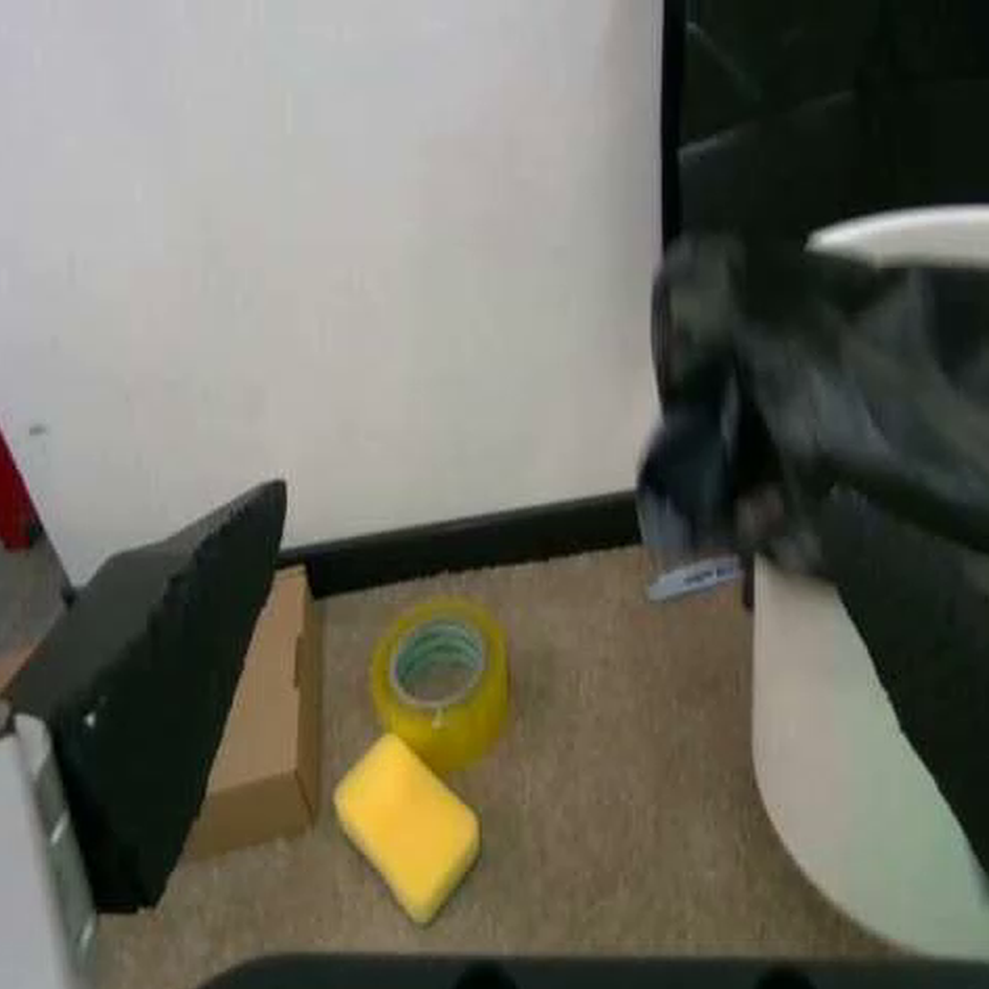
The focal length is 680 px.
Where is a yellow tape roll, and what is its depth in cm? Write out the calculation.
Pixel: (441, 661)
Endpoints: (371, 686), (508, 686)
Apparent span = 508 - 371 = 137 px
Real span: about 12.0 cm
Distance = focal length * real span / apparent span = 680 * 12.0 / 137 = 59.6 cm
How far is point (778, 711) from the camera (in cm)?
40.0
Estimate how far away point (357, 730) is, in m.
0.621
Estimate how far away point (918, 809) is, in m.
0.357
